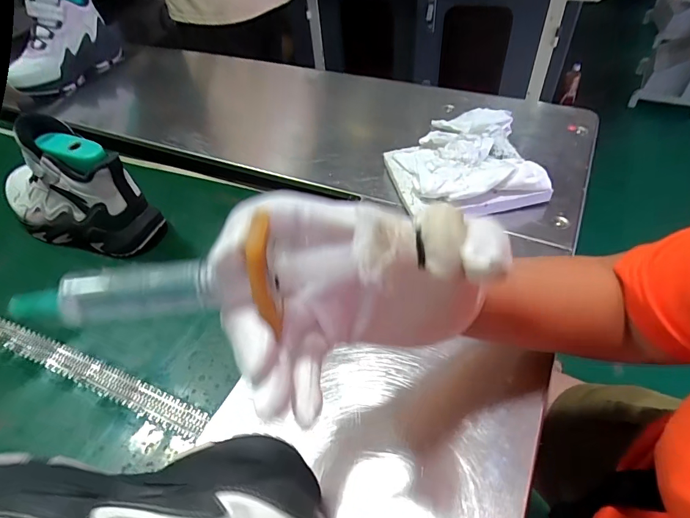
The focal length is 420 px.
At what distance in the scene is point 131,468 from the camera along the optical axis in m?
0.346

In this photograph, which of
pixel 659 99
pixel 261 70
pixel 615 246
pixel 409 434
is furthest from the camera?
pixel 615 246

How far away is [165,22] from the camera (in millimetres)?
1346

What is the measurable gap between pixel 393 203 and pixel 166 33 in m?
1.269

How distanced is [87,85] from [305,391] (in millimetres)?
896

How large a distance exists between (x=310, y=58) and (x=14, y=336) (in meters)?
1.780

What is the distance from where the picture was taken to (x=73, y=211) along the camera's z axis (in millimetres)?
487

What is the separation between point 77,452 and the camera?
358mm

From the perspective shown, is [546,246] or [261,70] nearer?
[546,246]

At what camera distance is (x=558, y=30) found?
143.5 centimetres

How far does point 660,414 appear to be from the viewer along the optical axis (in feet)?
1.398

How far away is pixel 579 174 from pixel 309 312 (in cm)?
45.8

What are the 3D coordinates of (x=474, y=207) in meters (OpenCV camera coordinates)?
(0.141, -0.056, 0.461)

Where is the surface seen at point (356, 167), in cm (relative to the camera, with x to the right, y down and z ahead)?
(1.5, -11.9, 54.8)

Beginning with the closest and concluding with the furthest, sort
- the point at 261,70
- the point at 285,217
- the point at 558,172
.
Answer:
1. the point at 285,217
2. the point at 558,172
3. the point at 261,70

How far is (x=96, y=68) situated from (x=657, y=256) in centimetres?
94.9

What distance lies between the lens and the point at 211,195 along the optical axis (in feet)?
1.918

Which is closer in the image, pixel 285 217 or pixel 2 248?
pixel 285 217

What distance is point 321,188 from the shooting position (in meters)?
0.533

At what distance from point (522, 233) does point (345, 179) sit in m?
0.218

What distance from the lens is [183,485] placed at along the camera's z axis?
8.37 inches

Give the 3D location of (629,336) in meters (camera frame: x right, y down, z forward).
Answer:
(0.208, 0.057, 0.310)

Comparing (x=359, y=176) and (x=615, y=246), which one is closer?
(x=359, y=176)
